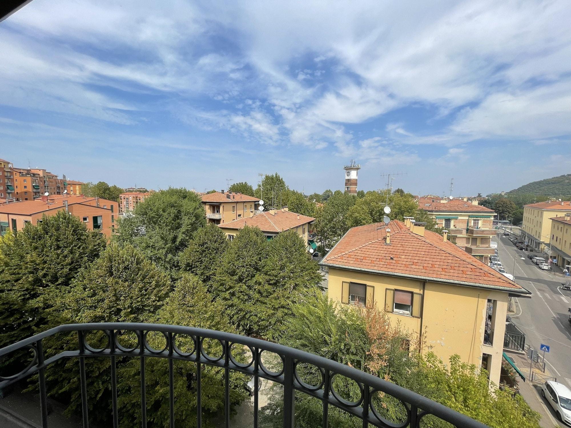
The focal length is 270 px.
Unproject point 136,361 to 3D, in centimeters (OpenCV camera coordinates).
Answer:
(-495, 487, 909)

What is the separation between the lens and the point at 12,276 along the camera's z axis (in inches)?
482

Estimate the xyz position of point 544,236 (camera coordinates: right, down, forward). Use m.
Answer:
(45.24, 4.02, 48.03)

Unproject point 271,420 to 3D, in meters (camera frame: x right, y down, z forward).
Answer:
(-0.38, 5.74, 7.62)

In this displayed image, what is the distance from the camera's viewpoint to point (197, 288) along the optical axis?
1215 centimetres

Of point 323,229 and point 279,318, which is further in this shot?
point 323,229

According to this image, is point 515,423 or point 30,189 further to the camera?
point 30,189

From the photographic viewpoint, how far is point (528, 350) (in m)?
17.7

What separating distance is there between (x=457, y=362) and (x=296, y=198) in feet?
127

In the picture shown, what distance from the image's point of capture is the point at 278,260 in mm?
16344

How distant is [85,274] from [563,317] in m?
34.2

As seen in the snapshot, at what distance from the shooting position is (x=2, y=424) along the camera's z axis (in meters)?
2.24

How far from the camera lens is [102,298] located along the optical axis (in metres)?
11.2

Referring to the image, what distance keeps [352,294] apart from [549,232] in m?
53.8

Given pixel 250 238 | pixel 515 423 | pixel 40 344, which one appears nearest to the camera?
pixel 40 344

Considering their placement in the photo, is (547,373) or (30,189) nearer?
(547,373)

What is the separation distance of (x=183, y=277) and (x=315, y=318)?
651 cm

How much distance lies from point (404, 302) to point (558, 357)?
14297 mm

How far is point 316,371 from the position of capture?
746 centimetres

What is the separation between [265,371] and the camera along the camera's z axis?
1819mm

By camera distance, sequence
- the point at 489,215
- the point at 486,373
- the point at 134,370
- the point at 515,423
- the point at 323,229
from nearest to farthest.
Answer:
the point at 515,423, the point at 134,370, the point at 486,373, the point at 489,215, the point at 323,229

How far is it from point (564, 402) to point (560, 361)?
6.47 metres

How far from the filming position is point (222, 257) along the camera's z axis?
18047 mm
